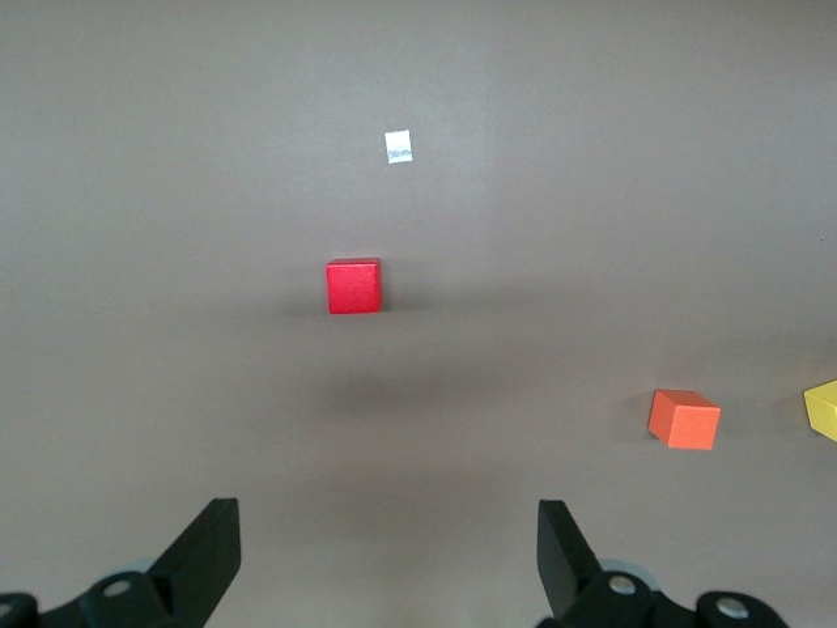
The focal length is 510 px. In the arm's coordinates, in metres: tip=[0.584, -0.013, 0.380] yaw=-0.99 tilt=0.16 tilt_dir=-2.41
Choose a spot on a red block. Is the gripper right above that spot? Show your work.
Red block: pixel (353, 285)
Going straight down, the gripper lands at: (403, 290)
Gap right in the image: about -0.046 m
Gap up in the image: about 0.015 m
Image right, in the arm's axes = (cos(yaw), sin(yaw)) = (cos(-0.99), sin(-0.99)) = (0.549, -0.836)
Image up, in the arm's axes = (-sin(yaw), cos(yaw)) = (0.836, 0.549)
Move = gap right * image right + gap up * image up = -0.046 * (0.549, -0.836) + 0.015 * (0.836, 0.549) = (-0.013, 0.047) m
Target = tip + move = (0.584, -0.013) + (-0.013, 0.047) = (0.571, 0.034) m
Length of the move = sqrt((-0.013)^2 + 0.047^2) = 0.049 m
Lined up (within 0.02 m)? 0.049 >= 0.02, so no
